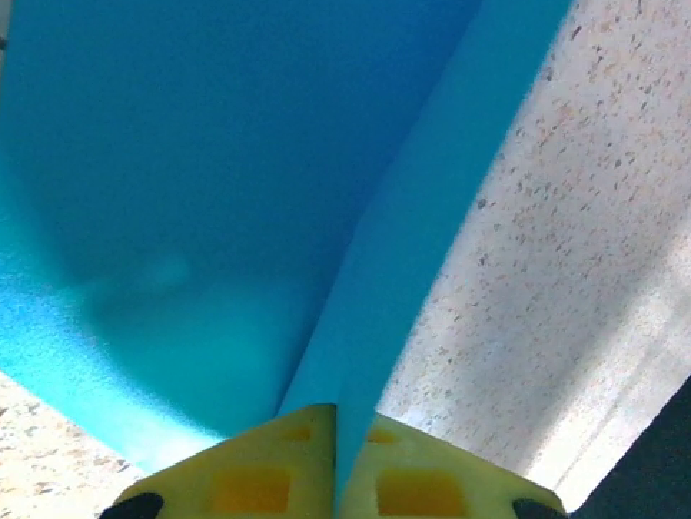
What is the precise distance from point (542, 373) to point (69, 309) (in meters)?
0.234

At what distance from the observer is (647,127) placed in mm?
192

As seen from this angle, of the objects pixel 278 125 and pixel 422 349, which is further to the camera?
pixel 422 349

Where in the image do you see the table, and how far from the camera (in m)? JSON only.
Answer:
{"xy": [643, 176], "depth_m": 0.213}

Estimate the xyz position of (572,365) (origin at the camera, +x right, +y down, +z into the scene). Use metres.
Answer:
(0.119, 0.055, 0.298)

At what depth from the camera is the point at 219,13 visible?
0.079 m

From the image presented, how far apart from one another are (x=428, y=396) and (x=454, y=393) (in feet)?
0.059

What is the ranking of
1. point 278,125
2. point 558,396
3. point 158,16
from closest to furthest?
point 158,16 < point 278,125 < point 558,396

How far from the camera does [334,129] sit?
103 mm

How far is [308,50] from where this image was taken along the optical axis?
91mm

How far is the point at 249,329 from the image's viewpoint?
119 millimetres

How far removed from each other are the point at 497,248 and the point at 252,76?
0.108 m

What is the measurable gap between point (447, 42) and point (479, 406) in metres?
0.177

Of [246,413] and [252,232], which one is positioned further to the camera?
[246,413]

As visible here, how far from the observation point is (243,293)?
0.113 m

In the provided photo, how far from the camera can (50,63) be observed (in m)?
0.070

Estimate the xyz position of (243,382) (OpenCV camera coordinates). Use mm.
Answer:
(-23, 28, 127)

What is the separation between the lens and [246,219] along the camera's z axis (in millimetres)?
103
